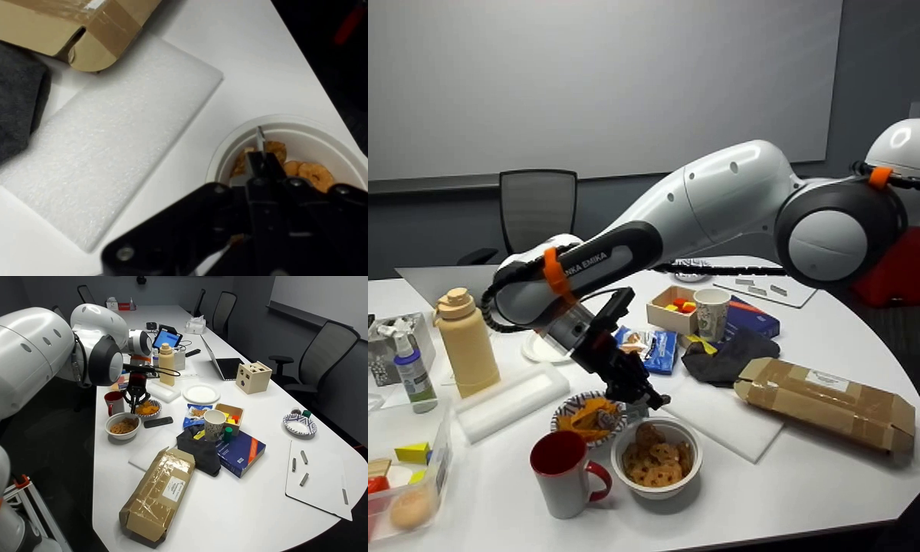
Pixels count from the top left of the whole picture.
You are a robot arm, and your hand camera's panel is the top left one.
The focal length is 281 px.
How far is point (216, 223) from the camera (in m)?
0.121
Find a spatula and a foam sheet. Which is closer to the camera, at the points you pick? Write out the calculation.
Spatula: at (260, 138), depth ≈ 22.0 cm
Foam sheet: at (121, 141), depth ≈ 28.2 cm
Comparison: 22.0 < 28.2
Closer to the camera: spatula
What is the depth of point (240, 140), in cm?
24.7
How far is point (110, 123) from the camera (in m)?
0.288
